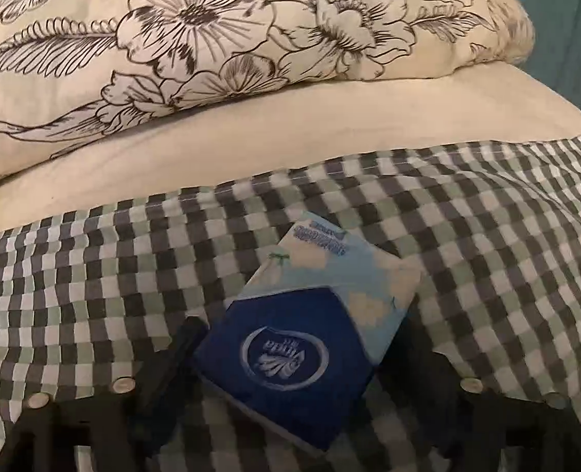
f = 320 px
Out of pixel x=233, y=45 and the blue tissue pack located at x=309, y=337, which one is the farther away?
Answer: Pixel x=233, y=45.
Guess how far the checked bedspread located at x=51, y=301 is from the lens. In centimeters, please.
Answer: Approx. 11.8 centimetres.
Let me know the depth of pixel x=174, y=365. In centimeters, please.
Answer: Approx. 8.3 centimetres.
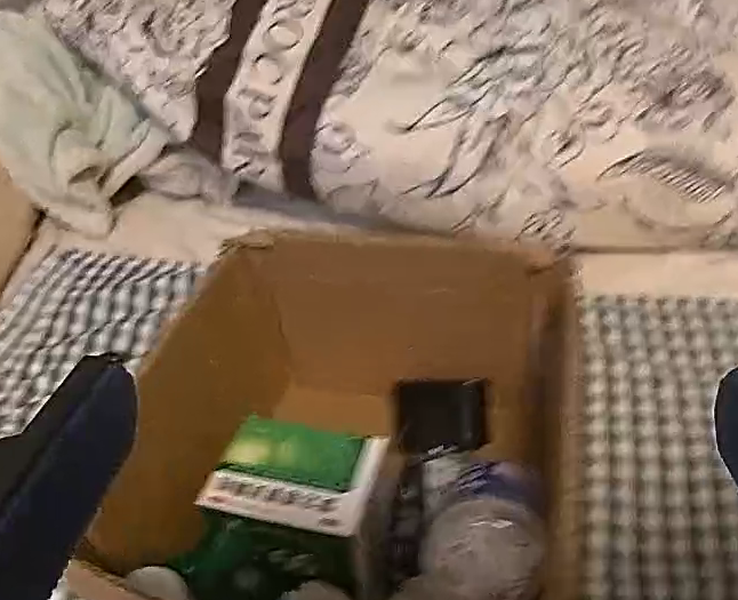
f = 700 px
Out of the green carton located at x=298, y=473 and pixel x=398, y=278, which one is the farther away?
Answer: Pixel x=398, y=278.
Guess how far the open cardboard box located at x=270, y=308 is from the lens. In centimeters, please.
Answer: Approx. 50.7 centimetres.
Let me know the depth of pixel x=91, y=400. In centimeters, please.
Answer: Approx. 9.9 centimetres.
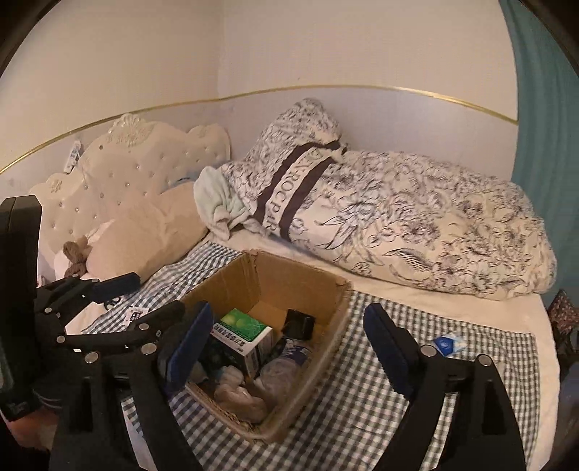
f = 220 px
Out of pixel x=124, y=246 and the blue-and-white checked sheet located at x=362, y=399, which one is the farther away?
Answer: Pixel x=124, y=246.
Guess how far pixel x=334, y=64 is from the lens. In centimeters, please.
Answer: Approx. 95.9 centimetres.
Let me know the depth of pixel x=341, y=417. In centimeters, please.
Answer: Approx. 27.7 centimetres.
